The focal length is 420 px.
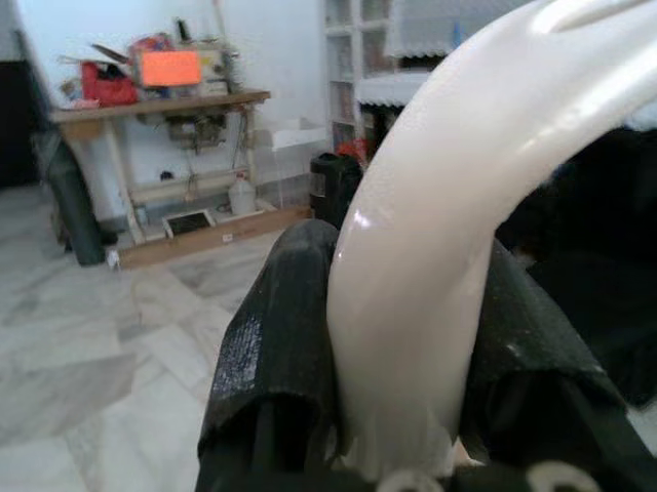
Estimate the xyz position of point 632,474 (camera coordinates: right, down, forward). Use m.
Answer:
(0.049, 0.038, 0.069)

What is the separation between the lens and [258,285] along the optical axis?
75 mm

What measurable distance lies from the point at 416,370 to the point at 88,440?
1289 mm

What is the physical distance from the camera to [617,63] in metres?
0.059

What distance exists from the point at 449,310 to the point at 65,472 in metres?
1.266

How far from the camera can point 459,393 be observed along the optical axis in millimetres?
61

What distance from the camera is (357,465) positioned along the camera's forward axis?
0.210 ft

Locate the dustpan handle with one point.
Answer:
(441, 256)

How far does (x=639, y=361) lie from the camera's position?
968 millimetres

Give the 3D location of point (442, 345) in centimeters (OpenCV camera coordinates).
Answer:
(1.5, 1.4, 5.7)

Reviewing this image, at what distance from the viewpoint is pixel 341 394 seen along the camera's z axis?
0.202ft

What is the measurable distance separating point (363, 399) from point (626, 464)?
43mm

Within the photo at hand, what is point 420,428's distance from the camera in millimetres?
61

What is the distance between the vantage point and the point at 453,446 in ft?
0.213
